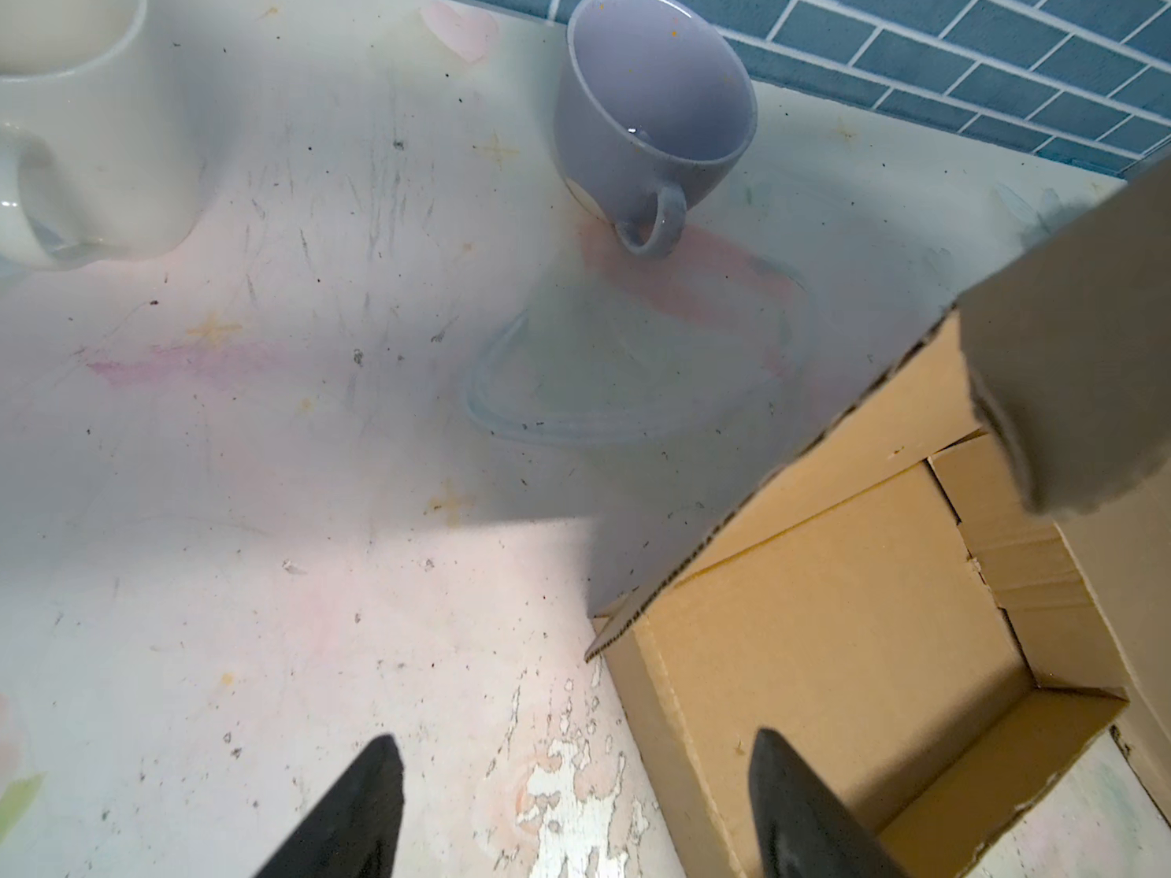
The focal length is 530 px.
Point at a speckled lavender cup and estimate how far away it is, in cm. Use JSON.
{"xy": [657, 115], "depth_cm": 35.8}
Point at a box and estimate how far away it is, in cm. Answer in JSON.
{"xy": [824, 627], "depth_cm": 30.5}
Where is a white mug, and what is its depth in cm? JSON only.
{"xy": [1, 23], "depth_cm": 20.3}
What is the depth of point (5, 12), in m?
0.201
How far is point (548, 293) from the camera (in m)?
0.322
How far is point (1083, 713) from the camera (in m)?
0.310
